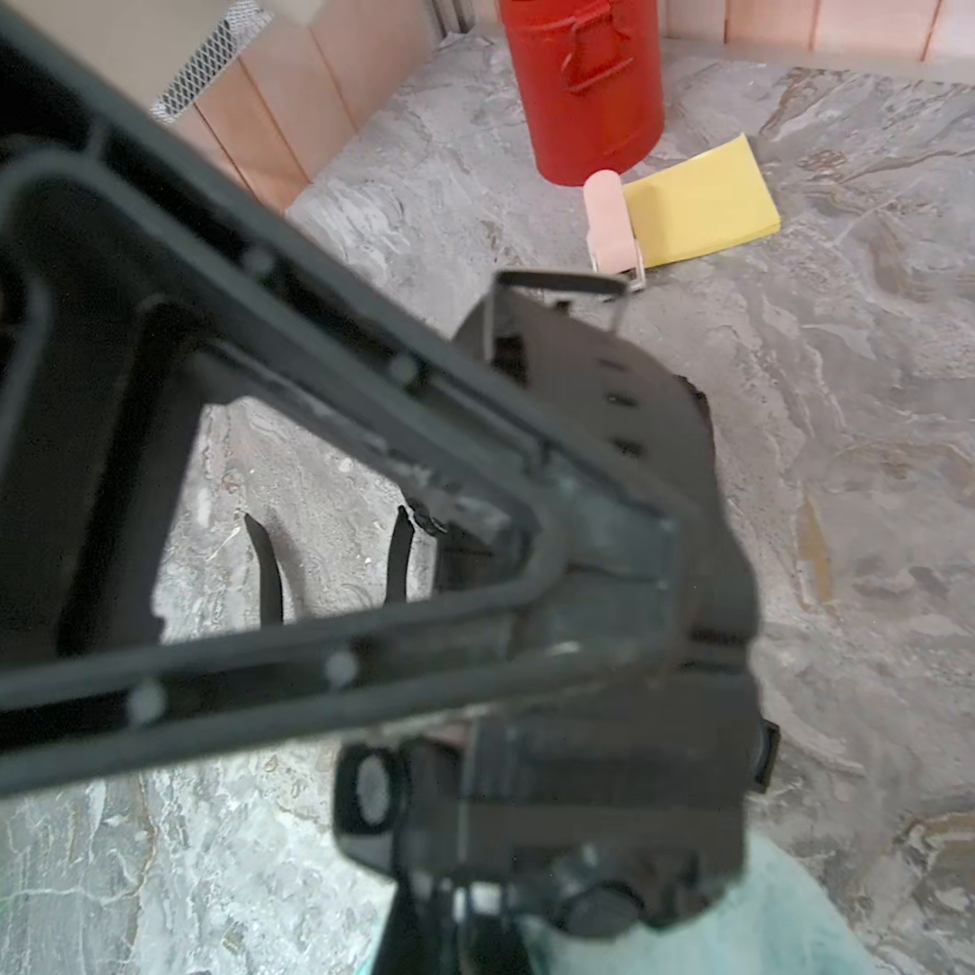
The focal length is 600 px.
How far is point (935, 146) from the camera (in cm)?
33.2
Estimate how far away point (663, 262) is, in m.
0.366
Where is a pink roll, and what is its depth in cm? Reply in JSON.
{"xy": [610, 223], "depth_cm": 35.4}
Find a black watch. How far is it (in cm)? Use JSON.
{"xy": [270, 579], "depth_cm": 37.3}
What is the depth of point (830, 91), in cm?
37.7
